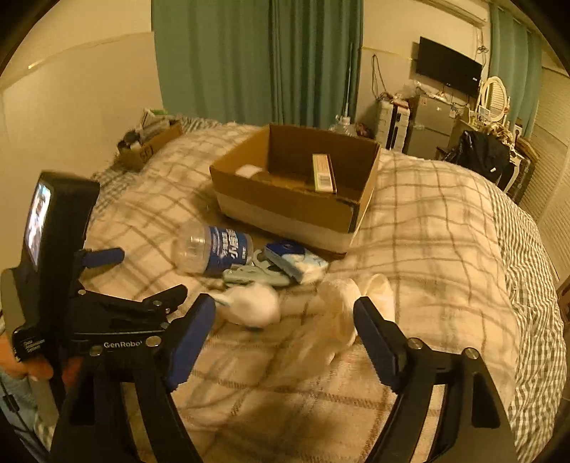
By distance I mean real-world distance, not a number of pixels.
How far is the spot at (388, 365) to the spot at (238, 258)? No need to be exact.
~22 centimetres

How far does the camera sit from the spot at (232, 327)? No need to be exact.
~22 centimetres

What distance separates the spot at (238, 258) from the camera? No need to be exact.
~26 centimetres

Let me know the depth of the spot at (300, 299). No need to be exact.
~24 centimetres

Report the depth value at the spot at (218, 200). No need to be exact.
~34 centimetres

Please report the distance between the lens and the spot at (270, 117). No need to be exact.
~222 centimetres

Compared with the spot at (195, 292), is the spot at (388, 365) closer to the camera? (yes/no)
yes

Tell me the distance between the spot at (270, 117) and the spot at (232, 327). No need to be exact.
~249 centimetres

